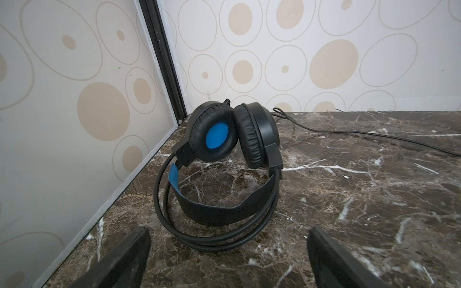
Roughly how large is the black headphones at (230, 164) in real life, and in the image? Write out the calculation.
Physical span ≈ 20.0 cm
Edges: (186, 245), (263, 107)
Span in the image = √((263 - 186)² + (245 - 107)²) = 158 px
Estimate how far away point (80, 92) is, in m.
0.270
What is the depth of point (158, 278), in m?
0.174
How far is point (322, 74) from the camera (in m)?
0.411
